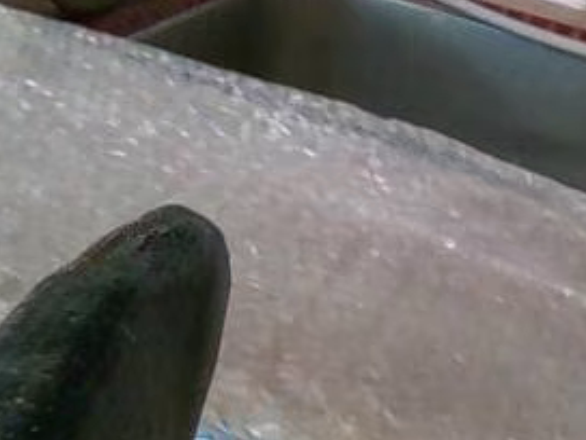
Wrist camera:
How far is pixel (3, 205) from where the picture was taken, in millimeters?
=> That's 268mm.
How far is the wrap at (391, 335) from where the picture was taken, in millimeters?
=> That's 236mm.
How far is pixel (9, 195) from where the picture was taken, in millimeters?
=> That's 273mm.
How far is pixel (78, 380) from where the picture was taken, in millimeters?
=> That's 69mm.
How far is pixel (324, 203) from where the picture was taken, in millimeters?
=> That's 290mm.
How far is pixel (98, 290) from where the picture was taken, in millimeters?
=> That's 80mm.
